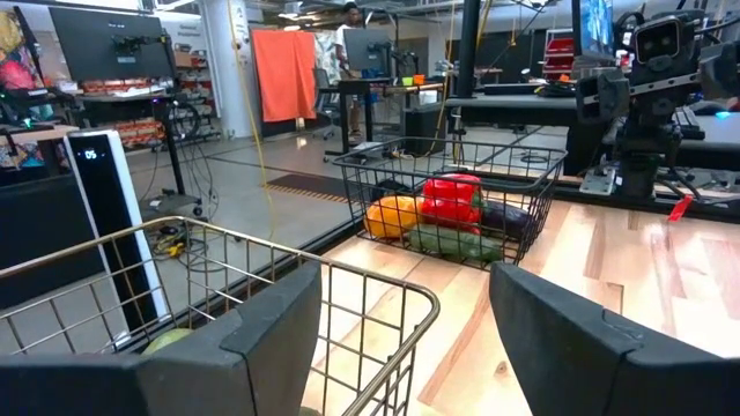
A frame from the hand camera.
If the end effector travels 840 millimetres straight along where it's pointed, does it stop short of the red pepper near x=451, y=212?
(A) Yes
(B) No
(B) No
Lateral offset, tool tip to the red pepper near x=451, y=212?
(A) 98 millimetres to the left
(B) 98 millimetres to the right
(B) 98 millimetres to the right
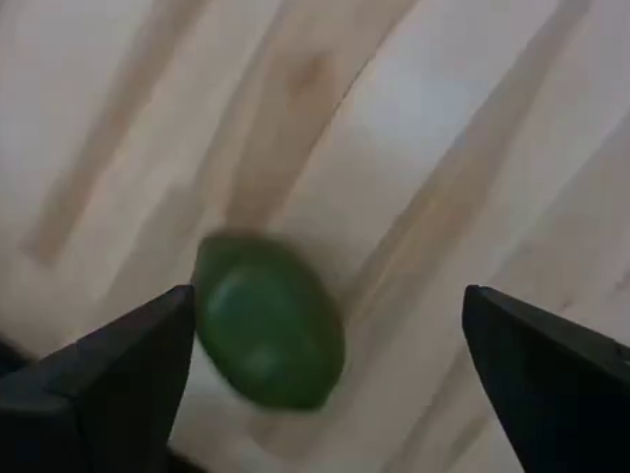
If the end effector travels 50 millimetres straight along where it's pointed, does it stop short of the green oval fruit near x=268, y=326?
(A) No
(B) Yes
(A) No
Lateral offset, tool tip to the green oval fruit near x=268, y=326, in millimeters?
18 millimetres to the left
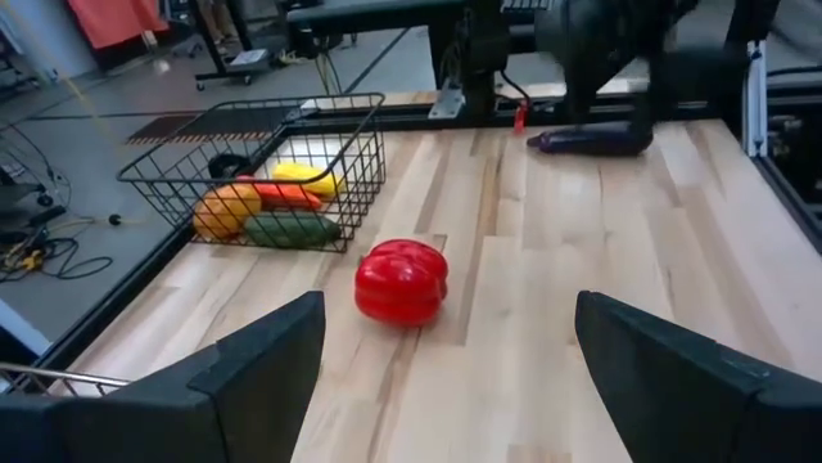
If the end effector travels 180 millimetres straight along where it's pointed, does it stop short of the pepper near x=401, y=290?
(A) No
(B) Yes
(B) Yes
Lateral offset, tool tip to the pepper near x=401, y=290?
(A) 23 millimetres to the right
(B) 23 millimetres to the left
(B) 23 millimetres to the left
